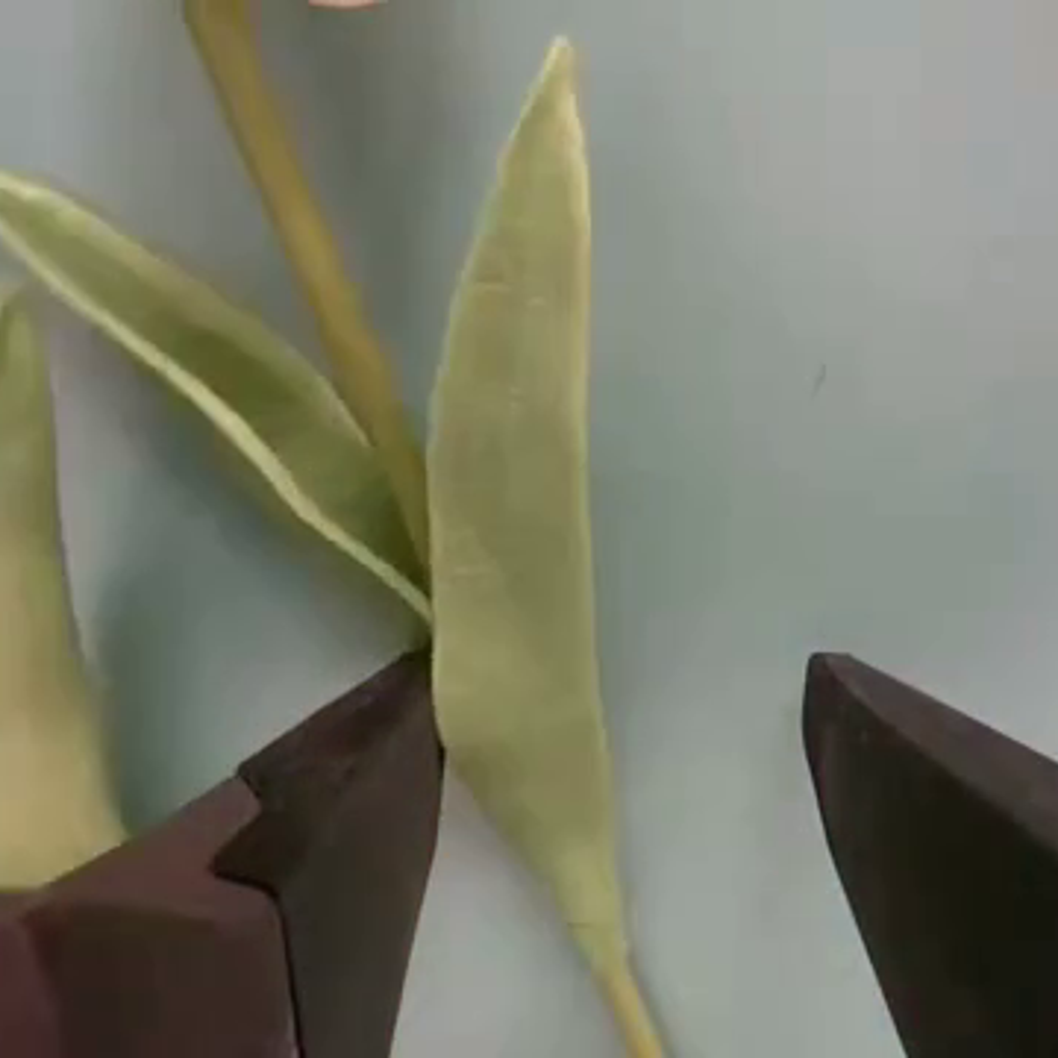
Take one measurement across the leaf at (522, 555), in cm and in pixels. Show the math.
Physical span ≈ 1.7 cm
Edges: (431, 563), (592, 549)
Apparent span = √((592 - 431)² + (563 - 549)²) = 162 px
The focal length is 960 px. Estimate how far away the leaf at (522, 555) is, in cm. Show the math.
Depth = focal length × physical span / apparent span = 960 × 1.7 / 162 = 10.1 cm
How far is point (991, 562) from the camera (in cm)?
11.5
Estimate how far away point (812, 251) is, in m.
0.100
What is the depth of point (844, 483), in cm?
11.0
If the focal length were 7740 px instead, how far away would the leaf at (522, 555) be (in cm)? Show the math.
Depth = focal length × physical span / apparent span = 7740 × 1.7 / 162 = 81.2 cm
